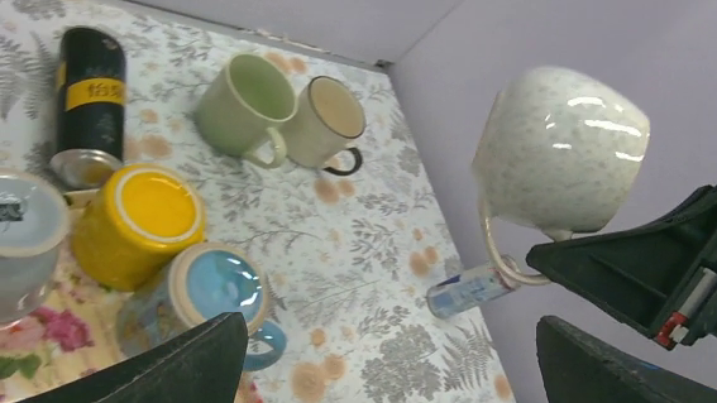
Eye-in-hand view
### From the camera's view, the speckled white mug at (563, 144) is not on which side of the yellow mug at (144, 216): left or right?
left

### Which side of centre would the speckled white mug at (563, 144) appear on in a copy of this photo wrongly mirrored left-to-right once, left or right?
left

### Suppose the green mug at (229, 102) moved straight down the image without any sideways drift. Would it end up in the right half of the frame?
no

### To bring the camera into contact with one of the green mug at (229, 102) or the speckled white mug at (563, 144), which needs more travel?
the green mug

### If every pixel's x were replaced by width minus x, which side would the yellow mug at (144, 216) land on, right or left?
right

